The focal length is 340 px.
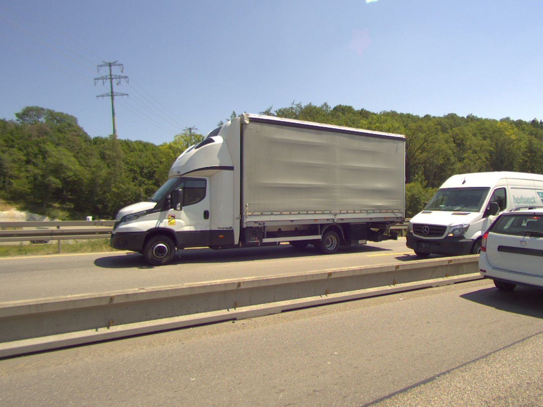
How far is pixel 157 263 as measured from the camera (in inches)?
323

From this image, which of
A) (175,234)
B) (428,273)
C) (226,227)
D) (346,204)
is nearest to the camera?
(428,273)

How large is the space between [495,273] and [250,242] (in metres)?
5.95

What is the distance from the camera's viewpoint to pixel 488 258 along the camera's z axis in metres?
5.10

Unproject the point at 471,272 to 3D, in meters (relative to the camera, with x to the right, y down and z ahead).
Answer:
(3.22, 1.06, 5.31)

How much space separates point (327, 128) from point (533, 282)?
6.68m

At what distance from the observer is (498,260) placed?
4903mm

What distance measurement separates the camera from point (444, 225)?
958 centimetres

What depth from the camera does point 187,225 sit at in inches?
339

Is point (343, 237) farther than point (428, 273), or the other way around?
point (343, 237)

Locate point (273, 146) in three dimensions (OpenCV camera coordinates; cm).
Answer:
(5, -151, 940)

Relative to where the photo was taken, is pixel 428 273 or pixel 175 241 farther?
pixel 175 241

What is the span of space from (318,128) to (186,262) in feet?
17.2

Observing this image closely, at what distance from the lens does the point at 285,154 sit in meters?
9.53

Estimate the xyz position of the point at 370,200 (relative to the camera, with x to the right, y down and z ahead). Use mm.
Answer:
(3275, -111, 11103)

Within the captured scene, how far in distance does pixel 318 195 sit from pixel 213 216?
10.6 feet

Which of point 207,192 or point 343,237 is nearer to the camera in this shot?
point 207,192

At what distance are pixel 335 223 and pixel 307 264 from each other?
3293 millimetres

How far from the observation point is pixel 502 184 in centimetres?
963

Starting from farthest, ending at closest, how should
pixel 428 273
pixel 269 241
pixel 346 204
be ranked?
pixel 346 204
pixel 269 241
pixel 428 273

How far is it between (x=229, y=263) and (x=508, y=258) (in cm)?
572

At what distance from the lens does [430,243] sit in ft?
33.0

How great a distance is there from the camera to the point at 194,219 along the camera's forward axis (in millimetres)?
8698
